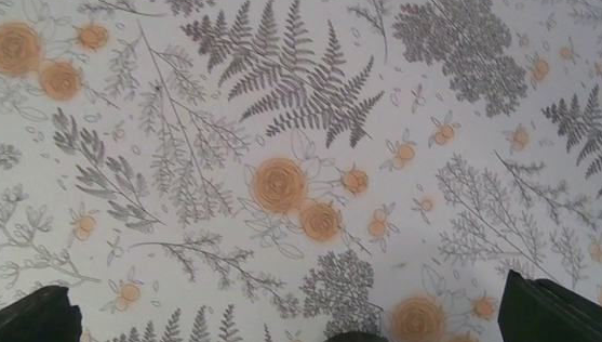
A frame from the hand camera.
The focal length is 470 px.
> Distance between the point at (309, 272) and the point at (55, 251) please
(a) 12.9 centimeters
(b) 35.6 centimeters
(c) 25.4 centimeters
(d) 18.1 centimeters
d
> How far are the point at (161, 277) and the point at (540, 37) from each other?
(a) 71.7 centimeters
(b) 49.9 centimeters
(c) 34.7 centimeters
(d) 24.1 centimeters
c
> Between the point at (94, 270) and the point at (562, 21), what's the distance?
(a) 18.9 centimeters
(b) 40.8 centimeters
b
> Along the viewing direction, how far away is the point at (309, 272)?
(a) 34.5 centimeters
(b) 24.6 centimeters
a
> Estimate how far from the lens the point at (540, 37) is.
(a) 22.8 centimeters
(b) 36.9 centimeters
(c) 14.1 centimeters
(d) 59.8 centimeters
b
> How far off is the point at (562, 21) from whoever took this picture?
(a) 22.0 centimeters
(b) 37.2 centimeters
b
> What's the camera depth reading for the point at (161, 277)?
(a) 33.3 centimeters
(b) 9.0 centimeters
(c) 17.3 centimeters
a
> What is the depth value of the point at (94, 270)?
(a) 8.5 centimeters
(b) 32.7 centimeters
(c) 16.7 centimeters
b
